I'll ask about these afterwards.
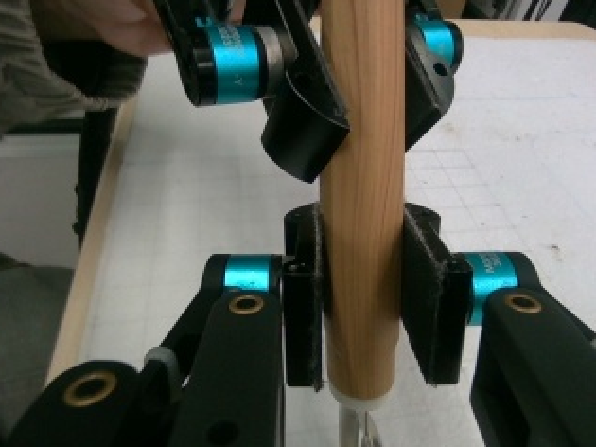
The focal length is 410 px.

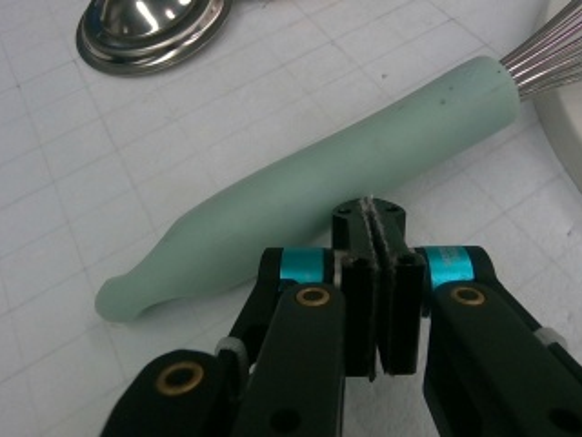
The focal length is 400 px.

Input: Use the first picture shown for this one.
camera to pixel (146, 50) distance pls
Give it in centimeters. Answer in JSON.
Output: {"value_cm": 20.9}
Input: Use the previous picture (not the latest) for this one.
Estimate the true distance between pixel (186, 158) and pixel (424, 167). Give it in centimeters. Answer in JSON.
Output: {"value_cm": 16.6}
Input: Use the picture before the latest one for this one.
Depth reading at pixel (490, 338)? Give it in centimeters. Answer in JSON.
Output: {"value_cm": 6.5}
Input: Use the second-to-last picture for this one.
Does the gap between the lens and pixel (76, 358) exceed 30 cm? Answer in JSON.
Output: {"value": false}
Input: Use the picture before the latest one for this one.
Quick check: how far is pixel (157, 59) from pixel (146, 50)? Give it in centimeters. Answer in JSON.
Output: {"value_cm": 18.8}
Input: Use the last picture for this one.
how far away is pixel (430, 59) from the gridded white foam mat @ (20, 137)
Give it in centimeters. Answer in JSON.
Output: {"value_cm": 16.2}
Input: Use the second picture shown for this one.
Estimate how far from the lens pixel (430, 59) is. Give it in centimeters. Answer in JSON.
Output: {"value_cm": 15.1}
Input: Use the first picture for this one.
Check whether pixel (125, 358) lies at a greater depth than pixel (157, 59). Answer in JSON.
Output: {"value": false}
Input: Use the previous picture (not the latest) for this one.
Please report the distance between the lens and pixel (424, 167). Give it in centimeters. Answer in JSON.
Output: {"value_cm": 28.9}
